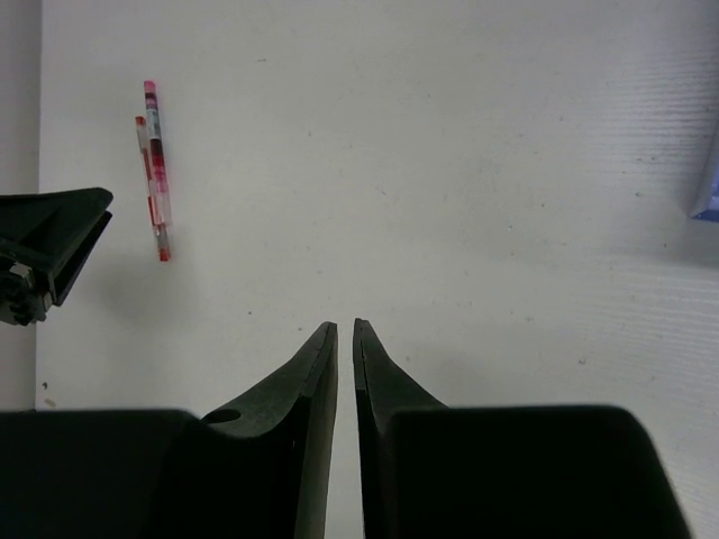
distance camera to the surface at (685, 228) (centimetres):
21
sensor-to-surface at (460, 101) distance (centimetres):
27
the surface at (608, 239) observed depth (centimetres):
23
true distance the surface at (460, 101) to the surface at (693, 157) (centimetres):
12
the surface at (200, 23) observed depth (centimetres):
39
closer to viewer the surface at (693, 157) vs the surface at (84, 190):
surface at (693, 157)
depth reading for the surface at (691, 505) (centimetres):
21
